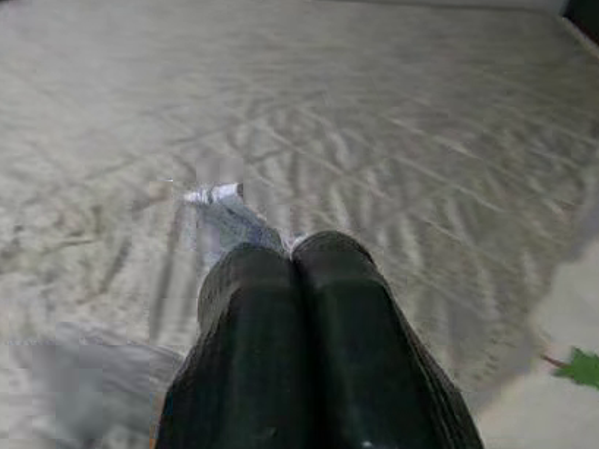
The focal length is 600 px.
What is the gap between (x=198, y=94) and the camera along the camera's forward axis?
0.950m

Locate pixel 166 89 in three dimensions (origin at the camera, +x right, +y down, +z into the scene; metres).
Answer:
(-0.216, -0.217, 0.950)

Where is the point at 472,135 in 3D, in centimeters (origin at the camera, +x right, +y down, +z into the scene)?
(25.8, -13.4, 93.0)

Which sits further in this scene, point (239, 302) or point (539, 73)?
point (539, 73)

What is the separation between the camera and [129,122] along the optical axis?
2.831ft

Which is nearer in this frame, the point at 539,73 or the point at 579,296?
the point at 579,296

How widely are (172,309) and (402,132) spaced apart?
48.2 cm

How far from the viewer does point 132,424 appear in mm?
486

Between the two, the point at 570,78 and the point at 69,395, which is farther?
the point at 570,78

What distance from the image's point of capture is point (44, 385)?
19.92 inches

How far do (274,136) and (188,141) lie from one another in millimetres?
126

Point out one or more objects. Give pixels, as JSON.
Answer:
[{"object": "small white scrap", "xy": [221, 209]}]

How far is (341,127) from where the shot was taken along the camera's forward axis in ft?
2.983

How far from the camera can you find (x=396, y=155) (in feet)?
2.835

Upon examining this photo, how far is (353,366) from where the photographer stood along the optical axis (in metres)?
0.066

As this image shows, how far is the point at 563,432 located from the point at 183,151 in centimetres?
58.1

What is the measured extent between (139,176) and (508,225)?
46.7cm

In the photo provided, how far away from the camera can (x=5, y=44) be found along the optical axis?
3.396ft
